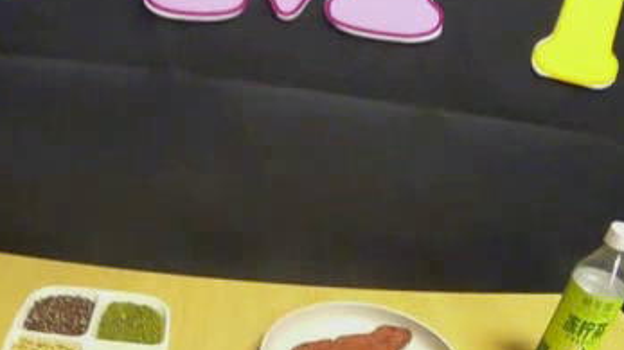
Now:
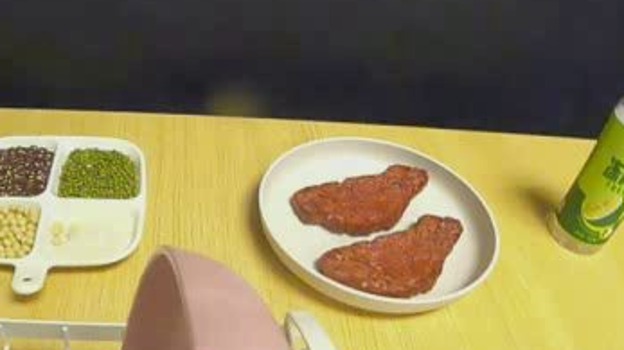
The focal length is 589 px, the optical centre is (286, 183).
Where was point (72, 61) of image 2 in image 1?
[116, 223]
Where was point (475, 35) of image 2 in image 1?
[470, 201]
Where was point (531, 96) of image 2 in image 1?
[528, 251]
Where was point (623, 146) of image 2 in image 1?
[578, 302]
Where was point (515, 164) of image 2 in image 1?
[499, 321]
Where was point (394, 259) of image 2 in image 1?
out of view
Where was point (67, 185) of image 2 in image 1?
[104, 330]
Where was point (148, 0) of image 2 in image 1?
[181, 175]
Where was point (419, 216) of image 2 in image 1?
out of view
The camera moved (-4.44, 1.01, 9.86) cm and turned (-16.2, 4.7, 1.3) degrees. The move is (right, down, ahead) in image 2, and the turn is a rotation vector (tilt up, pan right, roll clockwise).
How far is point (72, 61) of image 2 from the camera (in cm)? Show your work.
Same point in image 1: (116, 223)
Lens distortion: too large to triangulate
Depth ≈ 56.1 cm
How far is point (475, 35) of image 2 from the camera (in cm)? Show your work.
Same point in image 1: (470, 201)
Lens distortion: too large to triangulate
Depth ≈ 66.9 cm
